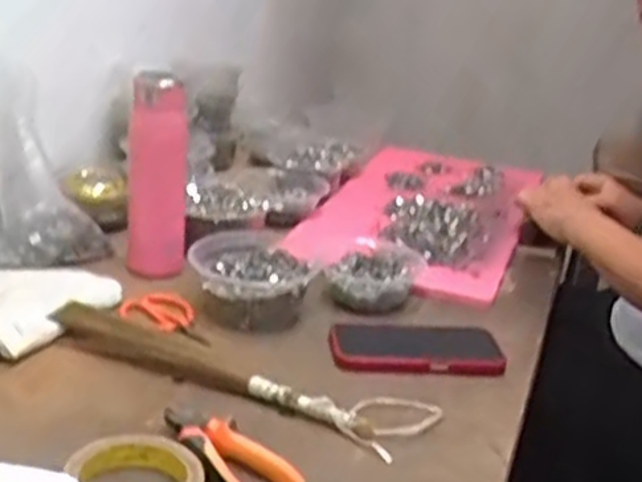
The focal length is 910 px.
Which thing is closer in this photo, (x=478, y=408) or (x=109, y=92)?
(x=478, y=408)

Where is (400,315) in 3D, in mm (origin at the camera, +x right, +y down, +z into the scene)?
(85, 80, 972)

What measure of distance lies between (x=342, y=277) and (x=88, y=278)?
26.8 cm

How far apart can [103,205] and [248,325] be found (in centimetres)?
30.6

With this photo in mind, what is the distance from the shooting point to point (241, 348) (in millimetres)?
887

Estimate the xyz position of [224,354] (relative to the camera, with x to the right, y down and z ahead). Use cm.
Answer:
(-9.3, 10.9, 88.1)

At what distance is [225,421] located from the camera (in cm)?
71.1

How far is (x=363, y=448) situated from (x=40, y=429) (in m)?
0.259

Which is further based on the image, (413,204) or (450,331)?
(413,204)

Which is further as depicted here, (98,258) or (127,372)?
(98,258)

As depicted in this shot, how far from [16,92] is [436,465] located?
2.028ft

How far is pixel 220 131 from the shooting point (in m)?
1.434

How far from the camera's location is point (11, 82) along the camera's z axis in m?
1.008

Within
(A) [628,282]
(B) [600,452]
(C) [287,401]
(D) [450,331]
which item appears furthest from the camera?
(B) [600,452]

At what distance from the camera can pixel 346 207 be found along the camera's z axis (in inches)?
50.01

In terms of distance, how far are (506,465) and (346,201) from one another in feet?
1.988

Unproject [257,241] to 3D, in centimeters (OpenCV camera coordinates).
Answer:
(-6.9, 0.1, 99.7)

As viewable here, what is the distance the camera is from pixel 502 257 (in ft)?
3.739

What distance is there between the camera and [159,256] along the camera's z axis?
1007mm

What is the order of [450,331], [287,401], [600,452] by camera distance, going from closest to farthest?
[287,401] < [450,331] < [600,452]

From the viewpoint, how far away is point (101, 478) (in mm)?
685

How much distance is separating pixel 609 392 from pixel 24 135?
0.795 metres

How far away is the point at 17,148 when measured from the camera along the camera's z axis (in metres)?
0.997
